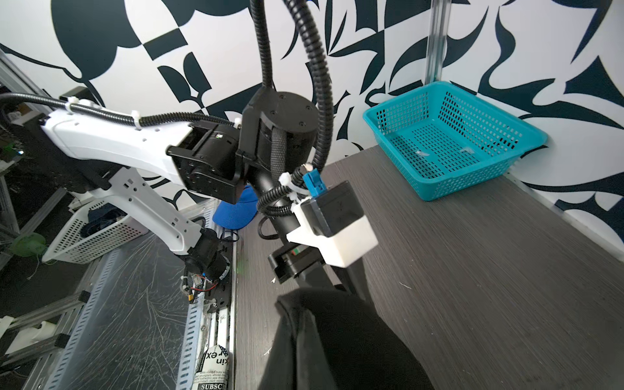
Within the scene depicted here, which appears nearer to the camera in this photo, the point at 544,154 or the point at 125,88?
the point at 544,154

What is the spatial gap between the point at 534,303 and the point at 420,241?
18.6 centimetres

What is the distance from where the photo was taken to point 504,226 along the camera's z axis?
1.480ft

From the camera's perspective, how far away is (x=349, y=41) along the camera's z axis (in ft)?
1.954

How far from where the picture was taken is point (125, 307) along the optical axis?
24.15 inches

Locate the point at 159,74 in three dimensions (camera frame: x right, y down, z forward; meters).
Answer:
(-0.355, -0.295, 0.560)

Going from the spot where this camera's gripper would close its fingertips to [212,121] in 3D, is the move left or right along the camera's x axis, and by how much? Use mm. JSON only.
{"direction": "left", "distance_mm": 112}

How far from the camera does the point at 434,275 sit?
43.2 cm

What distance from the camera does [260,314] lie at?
1.604 feet

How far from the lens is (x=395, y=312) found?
41.2 cm

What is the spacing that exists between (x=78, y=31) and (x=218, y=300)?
0.652 meters

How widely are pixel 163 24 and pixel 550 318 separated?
0.910 meters

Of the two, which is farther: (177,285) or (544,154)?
(177,285)

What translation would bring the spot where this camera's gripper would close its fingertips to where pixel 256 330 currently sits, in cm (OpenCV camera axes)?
(-8.9, 21.9, 37.6)

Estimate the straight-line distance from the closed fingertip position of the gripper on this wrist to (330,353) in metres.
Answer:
0.035

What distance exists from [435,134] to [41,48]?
102.6 cm

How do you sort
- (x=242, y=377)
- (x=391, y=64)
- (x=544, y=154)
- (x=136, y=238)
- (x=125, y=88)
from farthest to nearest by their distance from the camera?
(x=136, y=238)
(x=391, y=64)
(x=125, y=88)
(x=544, y=154)
(x=242, y=377)

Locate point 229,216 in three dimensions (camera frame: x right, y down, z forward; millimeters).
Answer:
(-217, 58, 688)

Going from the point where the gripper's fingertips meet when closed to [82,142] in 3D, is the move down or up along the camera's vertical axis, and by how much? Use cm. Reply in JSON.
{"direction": "up", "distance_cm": 11.7}

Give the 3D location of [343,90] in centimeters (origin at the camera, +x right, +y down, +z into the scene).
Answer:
(13.7, -30.7, 67.4)

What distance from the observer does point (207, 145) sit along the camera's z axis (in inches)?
9.88

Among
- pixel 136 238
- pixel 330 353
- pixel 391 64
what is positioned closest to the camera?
pixel 330 353

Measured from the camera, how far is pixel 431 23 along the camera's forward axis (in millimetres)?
599

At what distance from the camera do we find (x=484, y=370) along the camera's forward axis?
0.329 meters

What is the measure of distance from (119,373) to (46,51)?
2.320 feet

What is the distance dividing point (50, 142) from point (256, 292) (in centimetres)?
43.4
